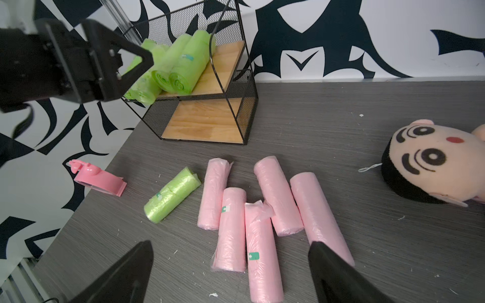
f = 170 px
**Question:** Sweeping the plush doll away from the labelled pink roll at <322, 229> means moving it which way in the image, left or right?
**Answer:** right

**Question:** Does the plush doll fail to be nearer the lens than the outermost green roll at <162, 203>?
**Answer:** no

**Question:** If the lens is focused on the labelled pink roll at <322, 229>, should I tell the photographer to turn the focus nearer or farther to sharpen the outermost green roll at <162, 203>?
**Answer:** farther

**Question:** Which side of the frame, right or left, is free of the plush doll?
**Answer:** left

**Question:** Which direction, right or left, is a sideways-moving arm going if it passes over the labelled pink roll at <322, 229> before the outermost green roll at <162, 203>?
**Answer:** left

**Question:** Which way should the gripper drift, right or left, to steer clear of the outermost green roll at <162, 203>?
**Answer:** right

